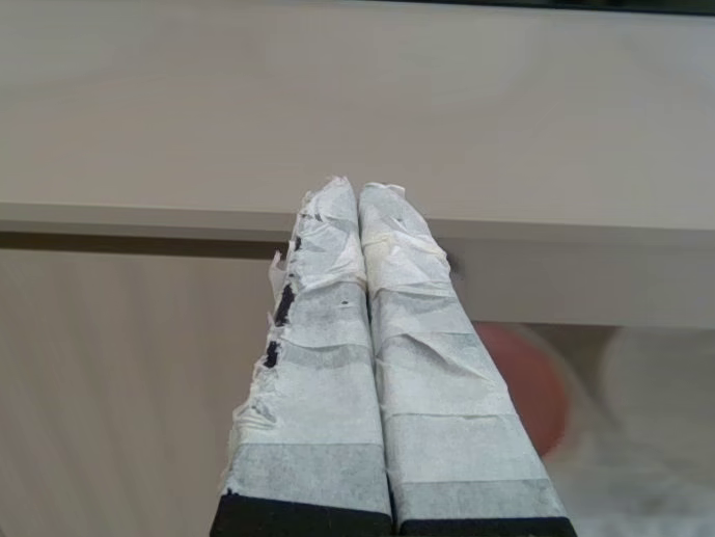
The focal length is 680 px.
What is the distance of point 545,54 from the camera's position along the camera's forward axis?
526 mm

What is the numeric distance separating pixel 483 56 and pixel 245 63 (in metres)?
0.179

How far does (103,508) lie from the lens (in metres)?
0.611

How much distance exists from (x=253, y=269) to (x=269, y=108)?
11.6 centimetres

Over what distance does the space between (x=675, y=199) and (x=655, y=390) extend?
0.484 m

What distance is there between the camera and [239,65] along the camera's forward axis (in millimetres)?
480

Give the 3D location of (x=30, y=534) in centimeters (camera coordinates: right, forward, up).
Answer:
(-32.3, 65.0, -26.3)

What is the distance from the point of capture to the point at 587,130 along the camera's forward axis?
1.509 ft

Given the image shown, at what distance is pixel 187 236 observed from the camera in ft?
1.282

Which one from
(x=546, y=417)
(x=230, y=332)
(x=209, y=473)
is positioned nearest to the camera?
(x=230, y=332)

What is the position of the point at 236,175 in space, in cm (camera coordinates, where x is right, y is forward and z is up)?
(-7.3, 39.8, 5.5)

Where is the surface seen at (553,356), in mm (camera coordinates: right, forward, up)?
(237, 855, -108)

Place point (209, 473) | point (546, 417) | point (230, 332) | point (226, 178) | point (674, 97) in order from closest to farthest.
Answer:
1. point (226, 178)
2. point (230, 332)
3. point (674, 97)
4. point (209, 473)
5. point (546, 417)

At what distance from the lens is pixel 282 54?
495 mm

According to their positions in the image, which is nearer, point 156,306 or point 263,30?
point 156,306

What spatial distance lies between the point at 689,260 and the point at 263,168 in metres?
0.261

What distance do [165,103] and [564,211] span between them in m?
0.262

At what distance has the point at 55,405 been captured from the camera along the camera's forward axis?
1.617ft

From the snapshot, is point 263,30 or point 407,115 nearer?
point 407,115

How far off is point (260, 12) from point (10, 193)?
0.851ft

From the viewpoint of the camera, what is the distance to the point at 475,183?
1.351 ft

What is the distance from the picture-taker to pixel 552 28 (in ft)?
1.824
